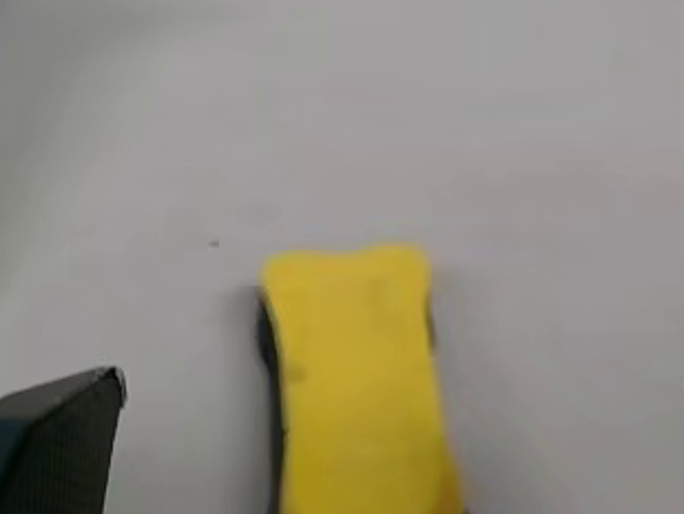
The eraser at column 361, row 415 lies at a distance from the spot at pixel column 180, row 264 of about 2.7 in.
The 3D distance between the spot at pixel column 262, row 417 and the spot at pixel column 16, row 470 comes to 4.3 in.
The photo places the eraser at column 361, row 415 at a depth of 6.2 in.
